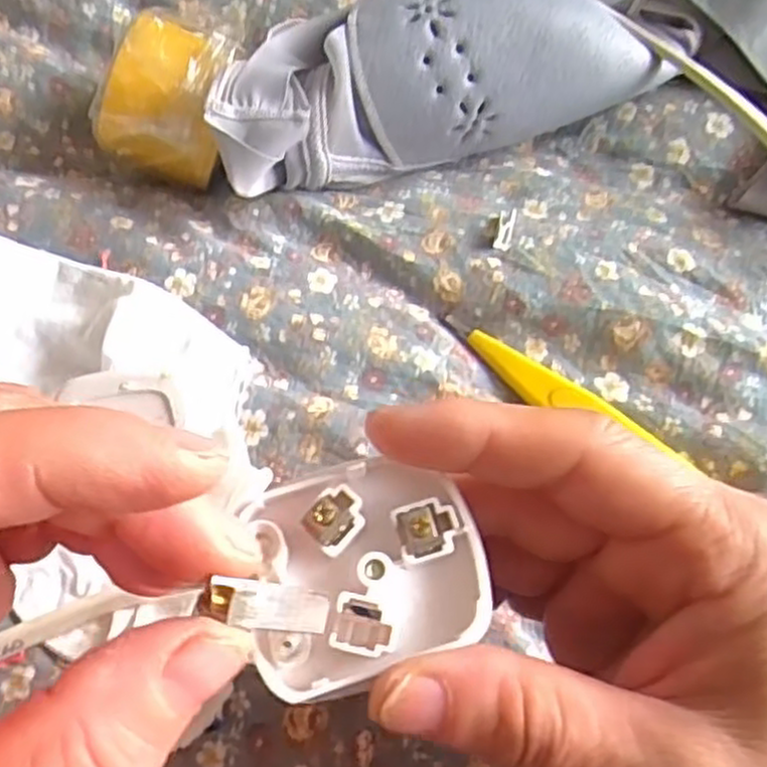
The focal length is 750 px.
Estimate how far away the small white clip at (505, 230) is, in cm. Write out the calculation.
Endpoints: (514, 208), (504, 252)
Physical size ~ 1.8 cm
Apparent size = sqrt((514 - 504)**2 + (252 - 208)**2) = 45 px
Depth = focal length * physical size / apparent size = 750 * 1.8 / 45 = 30.0 cm
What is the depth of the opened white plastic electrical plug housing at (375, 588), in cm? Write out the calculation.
Endpoints: (361, 460), (359, 692)
Physical size ~ 5.0 cm
Apparent size = sqrt((361 - 359)**2 + (692 - 460)**2) = 232 px
Depth = focal length * physical size / apparent size = 750 * 5.0 / 232 = 16.2 cm
